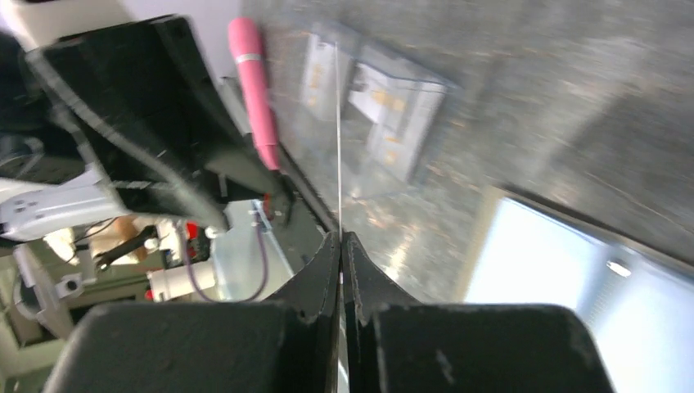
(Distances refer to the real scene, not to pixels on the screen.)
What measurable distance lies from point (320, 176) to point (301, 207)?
6.6 cm

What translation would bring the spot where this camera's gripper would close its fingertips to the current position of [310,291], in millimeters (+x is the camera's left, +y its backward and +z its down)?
(7, 65, 5)

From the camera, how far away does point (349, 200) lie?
0.385 meters

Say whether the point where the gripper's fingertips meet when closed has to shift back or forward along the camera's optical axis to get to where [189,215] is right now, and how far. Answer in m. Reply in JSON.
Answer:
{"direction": "forward", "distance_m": 0.063}

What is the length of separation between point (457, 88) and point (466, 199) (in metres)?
0.079

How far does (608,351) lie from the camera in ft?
0.579

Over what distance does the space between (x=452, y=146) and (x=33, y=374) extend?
21.024ft

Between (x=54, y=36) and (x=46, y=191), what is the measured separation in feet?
1.108

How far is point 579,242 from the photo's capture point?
0.600ft

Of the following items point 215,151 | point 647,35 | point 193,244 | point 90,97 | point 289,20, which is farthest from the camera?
point 193,244

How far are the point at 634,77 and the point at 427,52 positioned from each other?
140mm

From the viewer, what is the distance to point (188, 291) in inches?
38.01

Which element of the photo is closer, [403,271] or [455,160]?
[455,160]

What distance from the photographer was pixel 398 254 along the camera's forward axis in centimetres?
32.5

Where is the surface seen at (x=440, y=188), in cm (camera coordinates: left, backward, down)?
(-7.4, -27.3, -0.7)

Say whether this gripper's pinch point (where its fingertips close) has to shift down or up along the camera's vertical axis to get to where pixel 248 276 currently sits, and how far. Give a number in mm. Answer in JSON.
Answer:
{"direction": "down", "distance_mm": 145}

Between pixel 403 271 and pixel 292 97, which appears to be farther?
pixel 292 97

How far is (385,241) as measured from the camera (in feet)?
1.110

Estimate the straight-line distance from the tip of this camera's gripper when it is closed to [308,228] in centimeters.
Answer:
32.3

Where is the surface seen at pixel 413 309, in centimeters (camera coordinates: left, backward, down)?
(-0.7, -3.4, 1.1)

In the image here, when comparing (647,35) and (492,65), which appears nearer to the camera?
(647,35)

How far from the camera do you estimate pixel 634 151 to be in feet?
0.552

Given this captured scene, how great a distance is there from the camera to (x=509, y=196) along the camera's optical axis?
0.705 feet

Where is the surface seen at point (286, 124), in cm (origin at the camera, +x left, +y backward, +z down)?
(8.3, -50.3, -10.4)

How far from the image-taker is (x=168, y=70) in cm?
22.2

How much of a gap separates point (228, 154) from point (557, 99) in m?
0.199

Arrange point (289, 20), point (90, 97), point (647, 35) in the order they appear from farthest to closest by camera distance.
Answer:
point (289, 20)
point (90, 97)
point (647, 35)
